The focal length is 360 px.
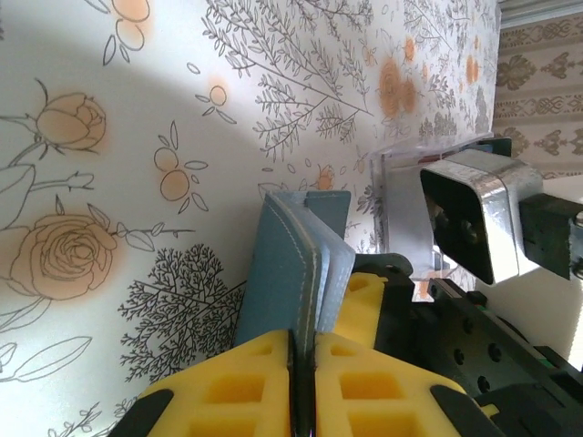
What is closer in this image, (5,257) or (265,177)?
(5,257)

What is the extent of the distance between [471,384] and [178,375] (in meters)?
0.123

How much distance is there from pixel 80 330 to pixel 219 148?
8.3cm

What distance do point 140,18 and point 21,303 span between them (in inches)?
3.78

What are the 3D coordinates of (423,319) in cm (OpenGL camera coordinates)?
(6.4, -5.0, -17.6)

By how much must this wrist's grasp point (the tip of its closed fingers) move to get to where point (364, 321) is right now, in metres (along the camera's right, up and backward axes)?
(0.032, -0.015, -0.077)

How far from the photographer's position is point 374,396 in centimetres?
6.9

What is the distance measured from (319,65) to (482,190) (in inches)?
4.95

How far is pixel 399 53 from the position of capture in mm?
291

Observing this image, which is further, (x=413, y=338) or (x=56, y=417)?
(x=413, y=338)

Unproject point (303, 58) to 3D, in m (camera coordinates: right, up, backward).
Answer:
(0.005, 0.086, -0.189)

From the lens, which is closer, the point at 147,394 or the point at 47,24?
the point at 147,394

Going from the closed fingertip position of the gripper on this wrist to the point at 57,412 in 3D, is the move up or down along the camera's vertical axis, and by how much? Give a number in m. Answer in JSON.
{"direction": "down", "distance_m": 0.025}

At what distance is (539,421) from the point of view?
0.322 ft

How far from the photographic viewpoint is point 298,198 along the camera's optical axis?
0.152 m

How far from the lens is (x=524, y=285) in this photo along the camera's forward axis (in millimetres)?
142

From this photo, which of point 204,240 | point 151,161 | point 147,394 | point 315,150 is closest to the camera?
point 147,394

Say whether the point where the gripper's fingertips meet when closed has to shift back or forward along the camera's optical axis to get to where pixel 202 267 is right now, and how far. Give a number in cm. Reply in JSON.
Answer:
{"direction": "forward", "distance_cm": 5.3}

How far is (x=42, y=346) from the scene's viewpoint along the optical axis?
102 mm

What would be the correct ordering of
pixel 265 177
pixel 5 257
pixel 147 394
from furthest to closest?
1. pixel 265 177
2. pixel 5 257
3. pixel 147 394

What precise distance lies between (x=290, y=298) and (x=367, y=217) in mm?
177

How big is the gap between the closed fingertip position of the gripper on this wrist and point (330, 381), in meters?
0.030

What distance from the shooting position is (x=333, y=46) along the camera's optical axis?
0.696 feet

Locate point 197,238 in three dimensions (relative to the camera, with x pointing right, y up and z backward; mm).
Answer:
(-39, -8, -144)

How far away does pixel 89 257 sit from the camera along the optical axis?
0.111 m

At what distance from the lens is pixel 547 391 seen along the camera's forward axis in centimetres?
10.8

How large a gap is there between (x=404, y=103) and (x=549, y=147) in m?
0.516
